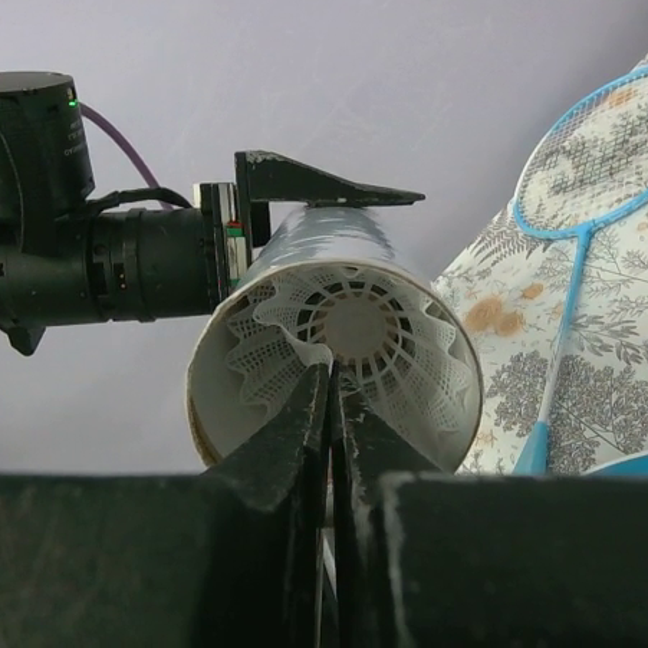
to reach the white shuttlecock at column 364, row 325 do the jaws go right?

yes

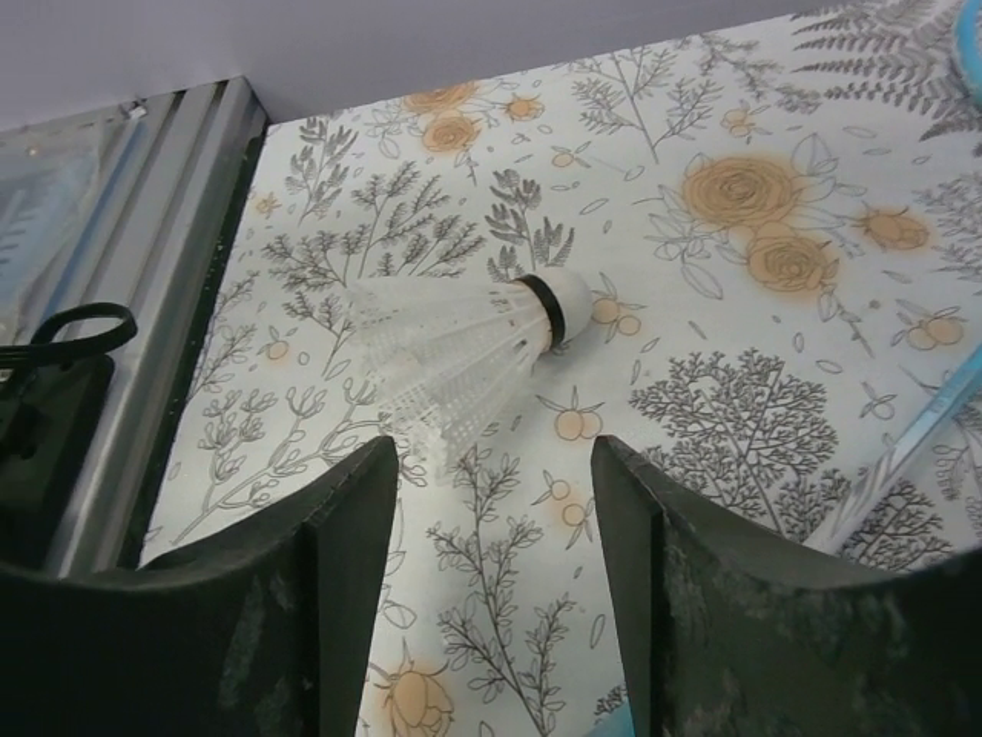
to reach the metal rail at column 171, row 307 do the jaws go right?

no

